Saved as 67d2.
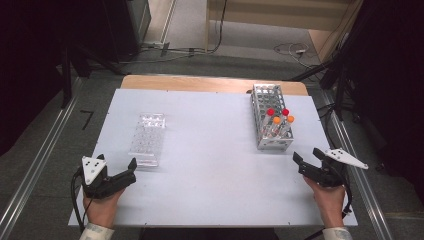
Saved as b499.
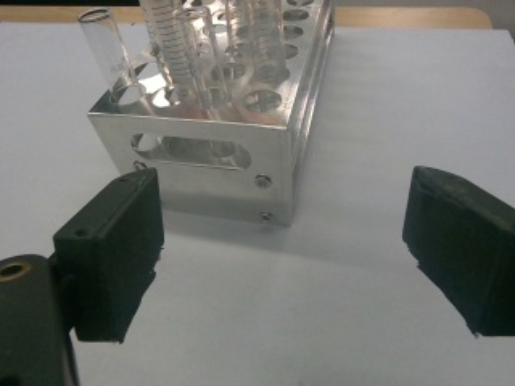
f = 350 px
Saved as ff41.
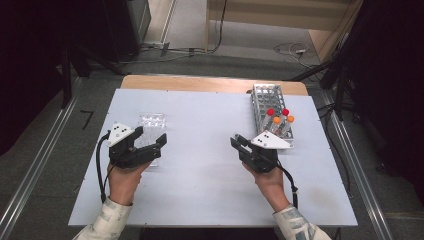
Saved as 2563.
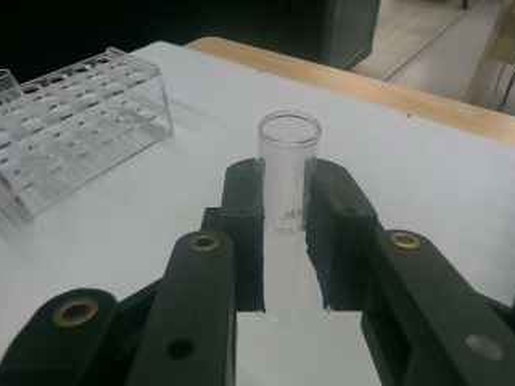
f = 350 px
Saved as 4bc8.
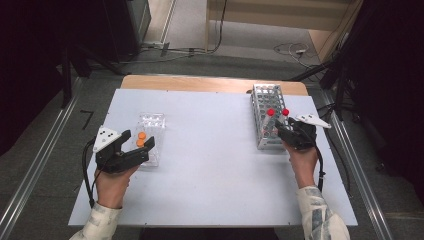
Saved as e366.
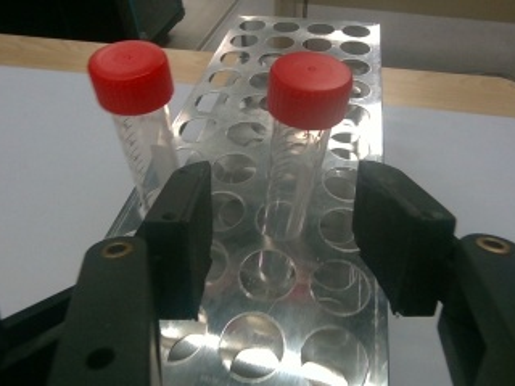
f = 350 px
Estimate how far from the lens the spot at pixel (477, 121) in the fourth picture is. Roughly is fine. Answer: roughly 40 cm
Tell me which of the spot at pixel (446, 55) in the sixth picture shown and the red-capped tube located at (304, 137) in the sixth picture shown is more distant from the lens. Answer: the spot at pixel (446, 55) in the sixth picture shown
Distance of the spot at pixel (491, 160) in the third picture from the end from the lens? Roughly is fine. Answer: roughly 32 cm
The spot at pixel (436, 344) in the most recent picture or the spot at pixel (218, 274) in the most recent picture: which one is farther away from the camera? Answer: the spot at pixel (436, 344) in the most recent picture
